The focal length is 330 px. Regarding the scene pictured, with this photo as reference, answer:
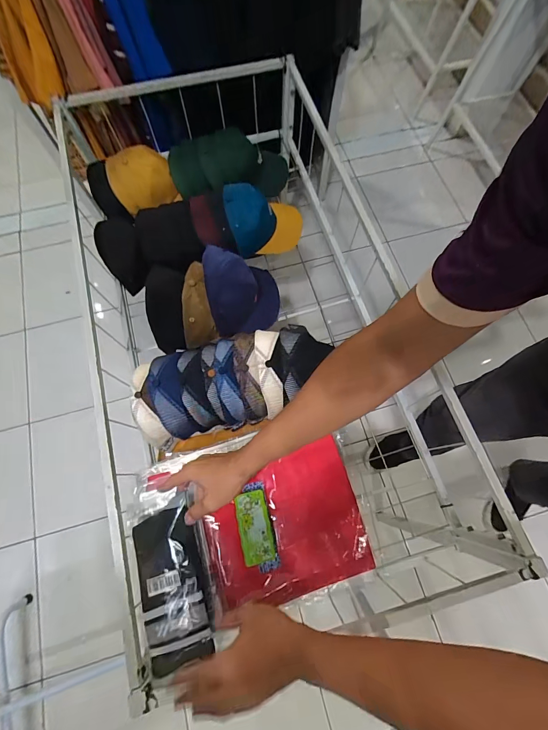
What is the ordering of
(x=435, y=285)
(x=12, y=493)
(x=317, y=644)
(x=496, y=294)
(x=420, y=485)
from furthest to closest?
(x=12, y=493), (x=420, y=485), (x=317, y=644), (x=435, y=285), (x=496, y=294)

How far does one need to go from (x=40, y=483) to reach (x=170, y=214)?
3.433 feet

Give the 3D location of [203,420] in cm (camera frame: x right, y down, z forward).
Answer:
(-14.3, 11.2, 66.4)

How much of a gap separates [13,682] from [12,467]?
2.103 feet

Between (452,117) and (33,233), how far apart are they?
81.26 inches

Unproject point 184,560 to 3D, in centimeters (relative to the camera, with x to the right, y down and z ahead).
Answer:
(-13.0, 28.6, 47.8)

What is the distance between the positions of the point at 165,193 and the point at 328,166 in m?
0.828

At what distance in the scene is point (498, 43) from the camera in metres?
1.308

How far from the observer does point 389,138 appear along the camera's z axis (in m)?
1.733

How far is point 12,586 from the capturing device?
1.062m

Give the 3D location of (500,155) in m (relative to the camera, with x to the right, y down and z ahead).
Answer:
(1.062, -0.984, 1.536)

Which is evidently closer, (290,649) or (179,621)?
(290,649)

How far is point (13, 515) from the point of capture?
1148 millimetres

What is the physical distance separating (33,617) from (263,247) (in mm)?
1330

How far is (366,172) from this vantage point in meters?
1.638

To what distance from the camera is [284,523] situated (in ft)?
1.915

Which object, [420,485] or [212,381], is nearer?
[212,381]

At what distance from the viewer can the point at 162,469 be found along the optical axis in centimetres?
60.9

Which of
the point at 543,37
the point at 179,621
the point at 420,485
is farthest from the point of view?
the point at 543,37

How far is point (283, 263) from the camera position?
1.411 meters

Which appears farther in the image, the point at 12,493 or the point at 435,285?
the point at 12,493

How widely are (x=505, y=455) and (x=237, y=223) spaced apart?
1.180m

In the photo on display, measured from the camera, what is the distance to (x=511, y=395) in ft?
1.921
